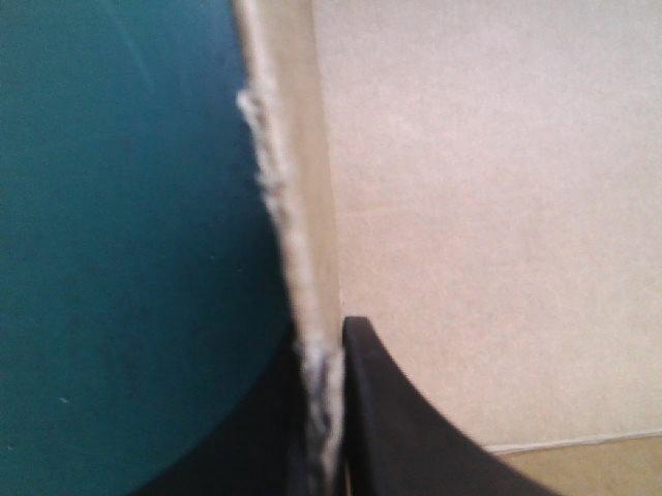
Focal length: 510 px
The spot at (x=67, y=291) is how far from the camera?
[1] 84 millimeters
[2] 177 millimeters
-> 2
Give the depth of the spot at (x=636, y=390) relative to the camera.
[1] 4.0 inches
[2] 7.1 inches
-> 2
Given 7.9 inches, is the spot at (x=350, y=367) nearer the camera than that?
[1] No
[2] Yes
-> 2
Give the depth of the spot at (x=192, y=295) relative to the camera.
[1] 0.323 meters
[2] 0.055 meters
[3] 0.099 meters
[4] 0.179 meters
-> 4
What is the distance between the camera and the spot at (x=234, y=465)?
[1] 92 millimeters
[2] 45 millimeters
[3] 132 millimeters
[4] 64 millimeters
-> 4
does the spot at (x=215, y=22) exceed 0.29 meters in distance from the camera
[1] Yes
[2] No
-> 2
